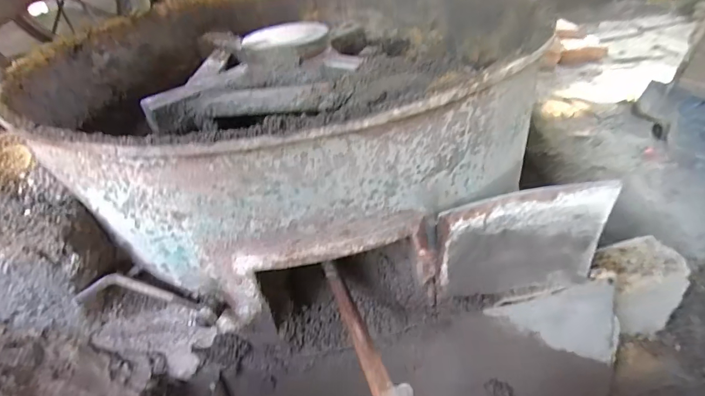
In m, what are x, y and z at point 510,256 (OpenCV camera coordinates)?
(0.380, 0.141, 0.943)

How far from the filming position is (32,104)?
101.1 cm

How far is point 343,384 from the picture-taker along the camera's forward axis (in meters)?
1.018

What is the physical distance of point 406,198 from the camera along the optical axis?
2.522 feet

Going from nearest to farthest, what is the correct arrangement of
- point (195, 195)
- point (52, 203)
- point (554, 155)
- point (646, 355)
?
point (195, 195)
point (52, 203)
point (646, 355)
point (554, 155)

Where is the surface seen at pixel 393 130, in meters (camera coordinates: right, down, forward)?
(0.070, -0.116, 0.676)

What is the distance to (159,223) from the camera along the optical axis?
0.742m

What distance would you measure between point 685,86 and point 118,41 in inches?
102.61

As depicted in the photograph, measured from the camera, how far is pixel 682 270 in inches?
46.34

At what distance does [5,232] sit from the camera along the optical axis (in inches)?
28.95

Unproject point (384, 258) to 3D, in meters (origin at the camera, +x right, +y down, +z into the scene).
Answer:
(0.082, 0.155, 1.000)

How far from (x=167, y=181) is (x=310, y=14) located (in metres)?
1.336

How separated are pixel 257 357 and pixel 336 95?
2.215ft

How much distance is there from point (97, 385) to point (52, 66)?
37.18 inches

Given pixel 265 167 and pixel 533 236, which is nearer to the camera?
pixel 265 167

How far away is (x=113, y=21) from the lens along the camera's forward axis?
1.375 m

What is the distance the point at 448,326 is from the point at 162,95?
3.175 ft

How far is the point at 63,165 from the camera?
745 millimetres

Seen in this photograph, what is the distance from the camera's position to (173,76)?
141.2cm

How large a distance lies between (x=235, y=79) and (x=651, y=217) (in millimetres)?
1714

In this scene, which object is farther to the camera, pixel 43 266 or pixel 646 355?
pixel 646 355

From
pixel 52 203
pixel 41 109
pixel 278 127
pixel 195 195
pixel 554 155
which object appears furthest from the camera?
pixel 554 155

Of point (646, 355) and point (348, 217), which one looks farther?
point (646, 355)
